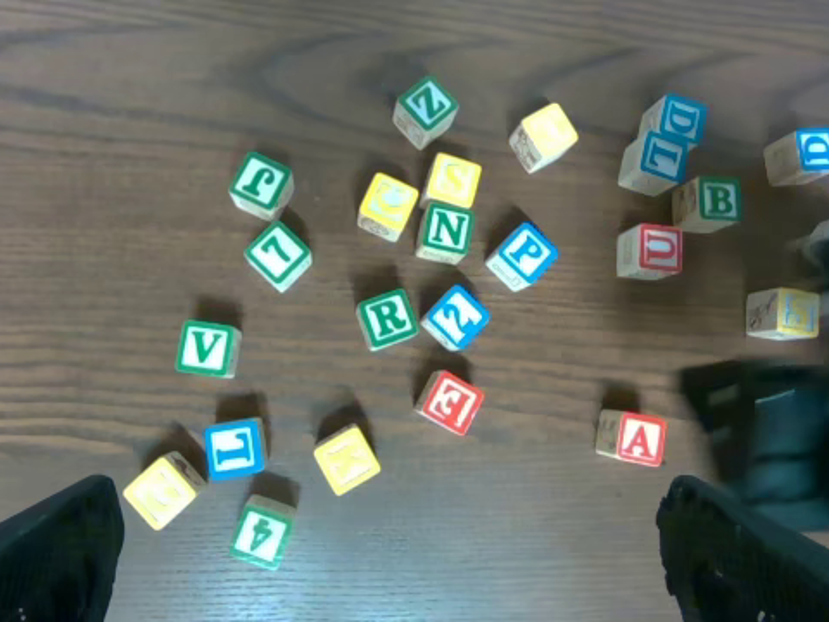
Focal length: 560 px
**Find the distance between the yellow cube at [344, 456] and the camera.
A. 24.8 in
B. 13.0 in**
B

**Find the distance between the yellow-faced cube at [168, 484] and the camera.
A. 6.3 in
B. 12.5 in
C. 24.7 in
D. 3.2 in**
B

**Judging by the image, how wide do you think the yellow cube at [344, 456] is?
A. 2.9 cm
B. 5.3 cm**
A

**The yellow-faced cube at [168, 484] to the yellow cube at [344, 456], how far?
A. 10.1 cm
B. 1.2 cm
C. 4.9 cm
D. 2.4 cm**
A

